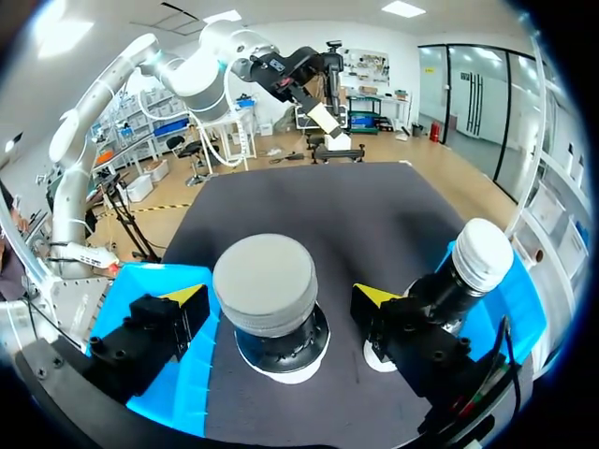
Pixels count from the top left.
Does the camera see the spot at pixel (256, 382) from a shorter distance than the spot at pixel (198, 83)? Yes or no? yes
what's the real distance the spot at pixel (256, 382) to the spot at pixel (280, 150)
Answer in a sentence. Measured point to point, the spot at pixel (256, 382) and the spot at pixel (280, 150) are 296.5 cm apart.
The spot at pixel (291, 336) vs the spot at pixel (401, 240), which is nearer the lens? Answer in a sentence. The nearer to the camera, of the spot at pixel (291, 336) and the spot at pixel (401, 240), is the spot at pixel (291, 336).
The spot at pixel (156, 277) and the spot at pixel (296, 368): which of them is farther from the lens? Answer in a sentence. Of the spot at pixel (156, 277) and the spot at pixel (296, 368), the camera is farther from the spot at pixel (156, 277).
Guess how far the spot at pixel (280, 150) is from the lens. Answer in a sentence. From the viewpoint of this photo, the spot at pixel (280, 150) is 286.7 cm away.
